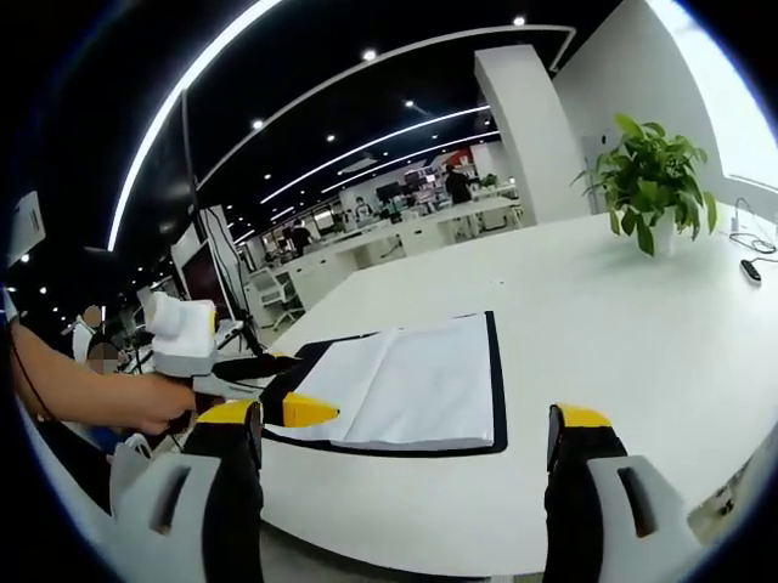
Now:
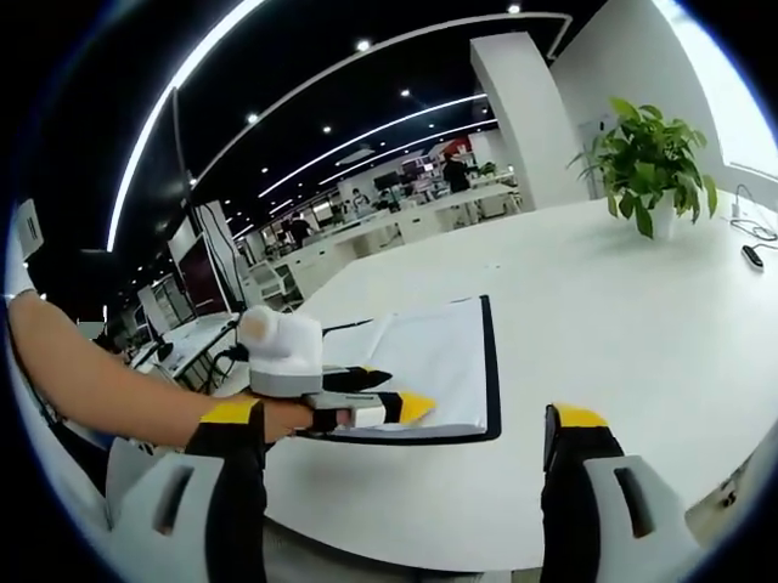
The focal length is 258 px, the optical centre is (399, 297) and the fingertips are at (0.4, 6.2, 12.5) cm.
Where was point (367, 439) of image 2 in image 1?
[372, 450]
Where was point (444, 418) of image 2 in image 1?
[451, 431]
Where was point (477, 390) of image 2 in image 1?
[483, 404]
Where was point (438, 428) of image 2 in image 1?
[445, 441]
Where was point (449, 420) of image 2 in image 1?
[457, 434]
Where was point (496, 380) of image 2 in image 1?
[502, 395]
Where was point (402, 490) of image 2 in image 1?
[407, 499]
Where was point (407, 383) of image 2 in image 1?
[413, 397]
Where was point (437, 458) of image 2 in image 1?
[443, 469]
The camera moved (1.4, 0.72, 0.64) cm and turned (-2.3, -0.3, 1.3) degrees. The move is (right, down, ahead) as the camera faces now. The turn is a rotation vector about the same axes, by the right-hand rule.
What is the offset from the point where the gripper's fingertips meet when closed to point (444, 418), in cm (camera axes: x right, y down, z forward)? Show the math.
Same point in image 1: (451, 431)
Lens distortion: too large to triangulate
Depth by eye ≈ 25.2 cm
Right of the camera ≈ 4.8 cm
Down from the camera ≈ 13.0 cm
From the fingertips = (right, down, depth) − fingertips = (4.8, 13.0, 25.2) − (0.4, 6.2, 12.5) = (4.4, 6.8, 12.7) cm
Between the fingers? no
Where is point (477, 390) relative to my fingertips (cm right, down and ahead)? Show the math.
Same point in image 1: (483, 404)
Lens distortion: small
With the camera's turn undone = (483, 404) rotated by (2.3, 0.3, -1.3) degrees = (485, 390)
Shift in x = 485 − 477 = 8 px, too small to triangulate
Depth by eye ≈ 27.3 cm
Right of the camera ≈ 8.9 cm
Down from the camera ≈ 10.7 cm
From the fingertips = (right, down, depth) − fingertips = (8.9, 10.7, 27.3) − (0.4, 6.2, 12.5) = (8.5, 4.5, 14.8) cm
Between the fingers? no
